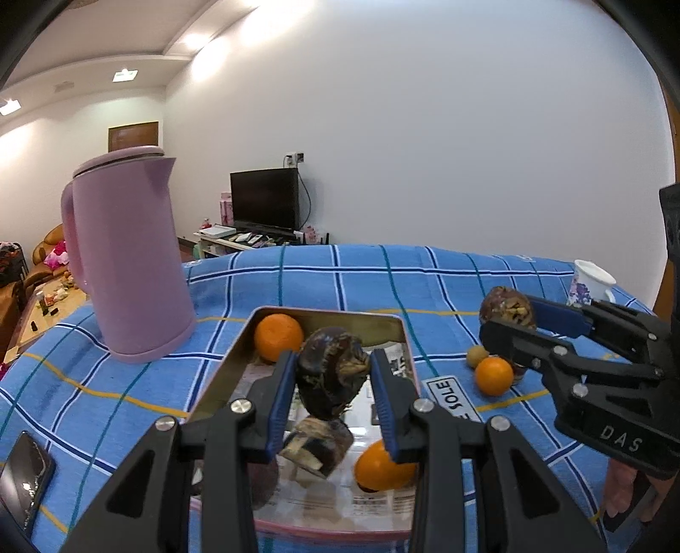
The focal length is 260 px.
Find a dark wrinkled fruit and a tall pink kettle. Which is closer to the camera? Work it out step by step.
Dark wrinkled fruit: at (334, 367), depth ≈ 10.8 cm
Tall pink kettle: at (117, 210), depth ≈ 17.4 cm
Comparison: 10.8 < 17.4
Closer: dark wrinkled fruit
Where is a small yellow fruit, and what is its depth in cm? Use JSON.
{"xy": [478, 354], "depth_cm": 23.7}
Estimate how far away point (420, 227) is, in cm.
138.0
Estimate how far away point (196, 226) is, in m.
2.850
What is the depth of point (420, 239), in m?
1.410
